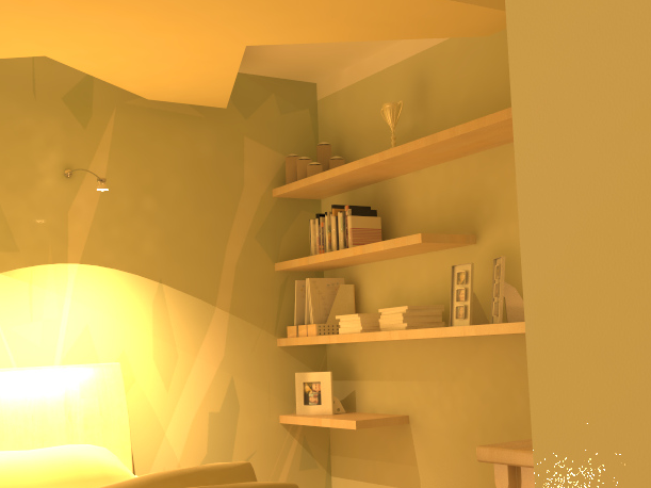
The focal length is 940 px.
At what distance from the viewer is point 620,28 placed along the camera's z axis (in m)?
0.83

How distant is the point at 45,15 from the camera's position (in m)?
3.50

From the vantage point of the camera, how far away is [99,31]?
12.1ft

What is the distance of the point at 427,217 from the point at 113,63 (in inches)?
61.1

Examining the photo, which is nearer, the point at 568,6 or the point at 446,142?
the point at 568,6

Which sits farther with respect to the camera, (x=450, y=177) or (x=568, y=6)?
(x=450, y=177)

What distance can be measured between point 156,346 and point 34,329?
58 centimetres

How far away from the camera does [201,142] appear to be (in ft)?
16.3

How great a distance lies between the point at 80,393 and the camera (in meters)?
4.39

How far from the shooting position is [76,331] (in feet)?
14.9

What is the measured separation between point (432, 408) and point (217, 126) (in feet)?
6.09

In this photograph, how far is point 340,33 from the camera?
376 cm

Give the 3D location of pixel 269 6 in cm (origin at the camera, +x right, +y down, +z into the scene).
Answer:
(-20, -86, 345)

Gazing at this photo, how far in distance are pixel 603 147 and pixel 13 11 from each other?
9.94ft

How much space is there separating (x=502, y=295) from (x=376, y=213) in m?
1.18

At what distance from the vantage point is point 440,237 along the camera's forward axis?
4.00m

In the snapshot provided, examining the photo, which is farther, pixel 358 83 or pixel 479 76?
pixel 358 83

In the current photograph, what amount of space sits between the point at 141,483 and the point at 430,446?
1527mm

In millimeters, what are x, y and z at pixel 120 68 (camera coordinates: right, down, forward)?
(-877, -757, 4166)

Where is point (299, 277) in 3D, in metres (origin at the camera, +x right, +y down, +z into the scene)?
(-0.14, 0.18, 5.16)

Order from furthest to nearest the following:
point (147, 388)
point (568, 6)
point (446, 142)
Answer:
point (147, 388) > point (446, 142) > point (568, 6)

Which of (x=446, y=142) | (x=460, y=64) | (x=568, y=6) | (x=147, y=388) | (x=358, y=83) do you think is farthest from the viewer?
(x=358, y=83)

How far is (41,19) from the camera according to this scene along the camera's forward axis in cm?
354
